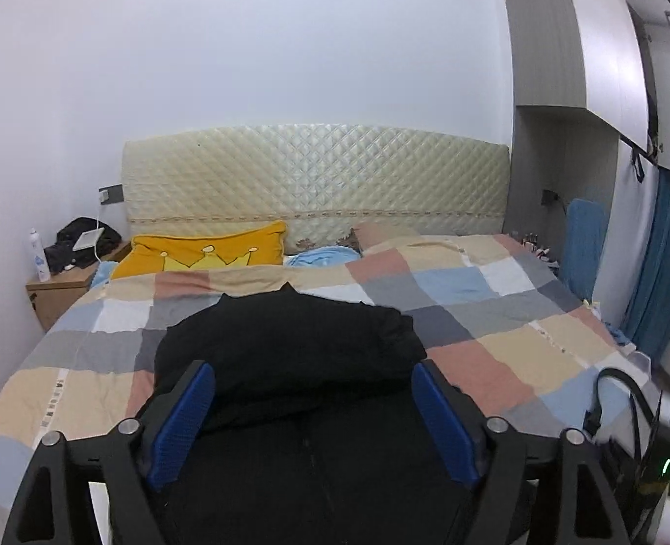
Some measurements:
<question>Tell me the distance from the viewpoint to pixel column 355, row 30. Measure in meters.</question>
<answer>~0.990 meters.</answer>
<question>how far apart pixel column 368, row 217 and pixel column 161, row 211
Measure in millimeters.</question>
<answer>~869 millimeters.</answer>
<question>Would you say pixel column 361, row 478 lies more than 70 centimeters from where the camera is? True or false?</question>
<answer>False.</answer>
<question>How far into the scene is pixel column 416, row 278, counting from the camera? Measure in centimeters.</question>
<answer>~92.9 centimeters.</answer>
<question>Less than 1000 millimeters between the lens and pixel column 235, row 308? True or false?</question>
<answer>True.</answer>
